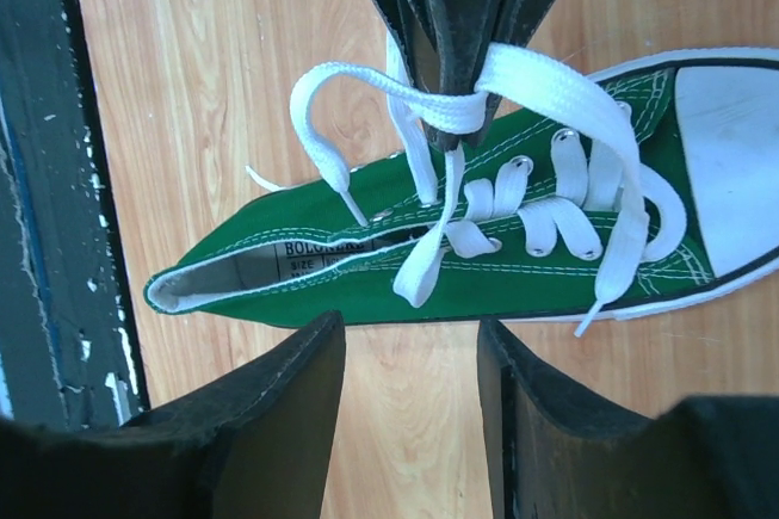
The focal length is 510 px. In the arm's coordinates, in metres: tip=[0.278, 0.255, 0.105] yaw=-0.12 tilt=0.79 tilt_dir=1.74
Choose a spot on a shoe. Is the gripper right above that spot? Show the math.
Shoe: at (688, 159)
Spot straight below the gripper: (453, 294)
Offset right in the image ≈ 0.080 m
Offset up in the image ≈ 0.048 m
Image right, in the arm's axes = (cos(yaw), sin(yaw)) = (cos(-0.12), sin(-0.12)) = (0.993, -0.120)
Image up, in the arm's axes = (-sin(yaw), cos(yaw)) = (0.120, 0.993)
Move = offset right · image right + offset up · image up = 0.080 · (0.993, -0.120) + 0.048 · (0.120, 0.993) = (0.085, 0.038) m
Goal = tip + move = (0.278, 0.255) + (0.085, 0.038) = (0.363, 0.293) m
Length of the move = √(0.085² + 0.038²) = 0.093 m
Lined up (within 0.02 m)? 0.093 ≥ 0.02, so no
